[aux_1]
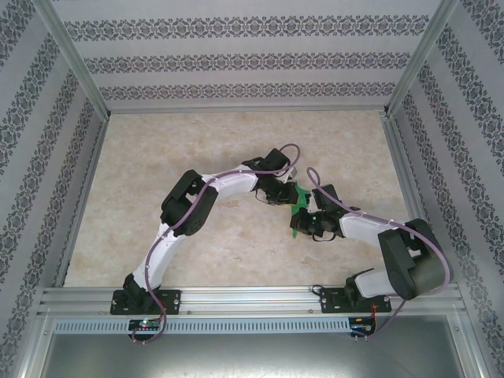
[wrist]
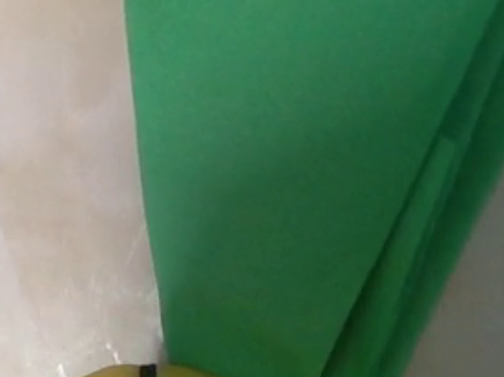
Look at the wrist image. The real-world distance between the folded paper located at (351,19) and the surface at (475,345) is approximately 3.4 cm.
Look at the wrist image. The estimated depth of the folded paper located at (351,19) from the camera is 6.7 cm.
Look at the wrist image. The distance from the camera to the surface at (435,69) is 6.6 cm.
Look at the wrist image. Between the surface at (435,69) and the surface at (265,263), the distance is 2.8 cm.
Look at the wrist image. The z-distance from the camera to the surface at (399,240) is 7.3 cm.
